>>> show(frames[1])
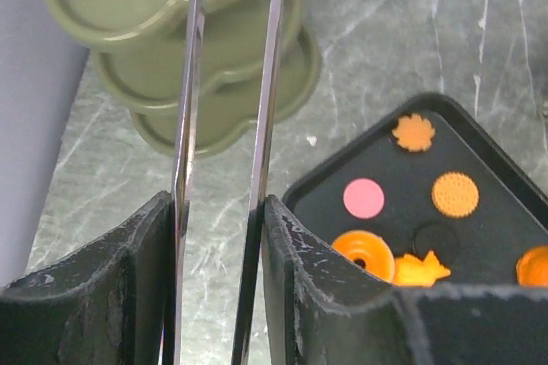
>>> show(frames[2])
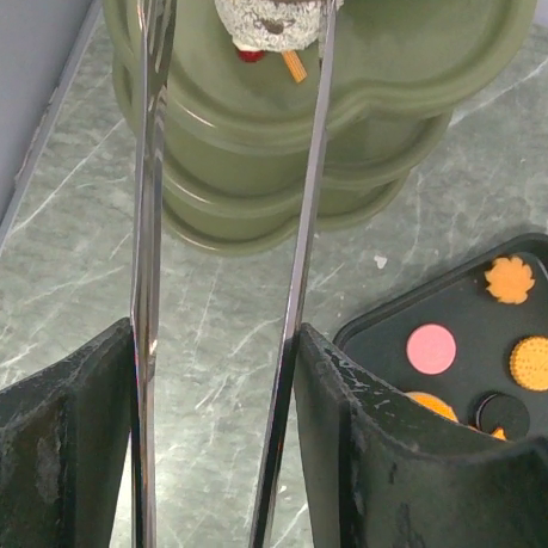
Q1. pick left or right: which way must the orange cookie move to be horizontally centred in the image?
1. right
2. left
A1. 2

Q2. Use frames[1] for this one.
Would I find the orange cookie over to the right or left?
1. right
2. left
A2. 1

